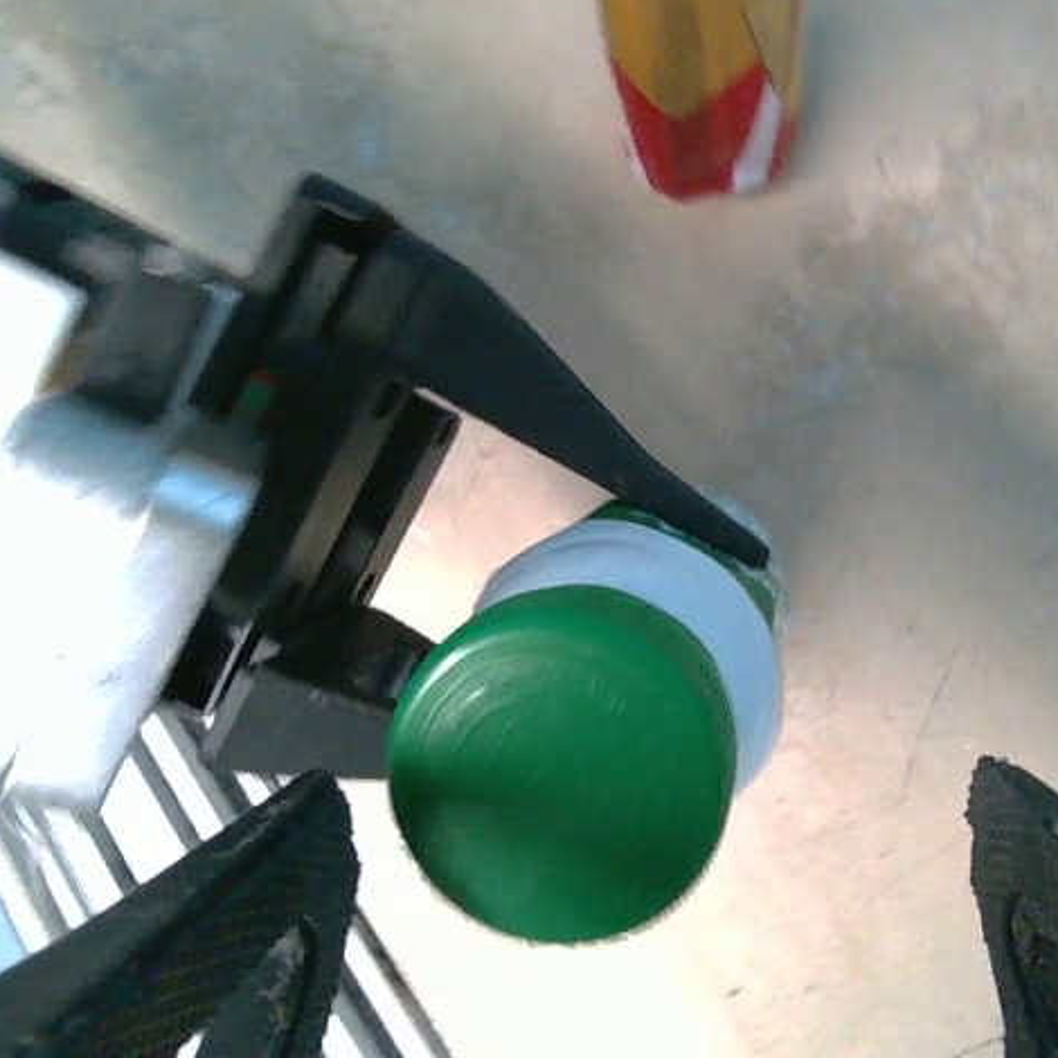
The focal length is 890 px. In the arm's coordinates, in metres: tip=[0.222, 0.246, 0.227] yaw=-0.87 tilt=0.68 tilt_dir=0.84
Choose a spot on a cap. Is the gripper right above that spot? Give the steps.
Cap: at (561, 761)
Going straight down, the gripper lands at: (660, 813)
Error right in the picture ~ -0.010 m
Error up in the picture ~ 0.006 m
Picture right, in the arm's axes = (cos(yaw), sin(yaw)) = (cos(-0.87), sin(-0.87)) = (0.645, -0.764)
Picture up, in the arm's axes = (-sin(yaw), cos(yaw)) = (0.764, 0.645)
Move = error right * picture right + error up * picture up = -0.010 * (0.645, -0.764) + 0.006 * (0.764, 0.645) = (-0.002, 0.012) m
Goal = tip + move = (0.222, 0.246) + (-0.002, 0.012) = (0.220, 0.258) m
Length of the move = sqrt((-0.002)**2 + 0.012**2) = 0.012 m
Lined up (within 0.02 m)? 0.012 < 0.02, so yes
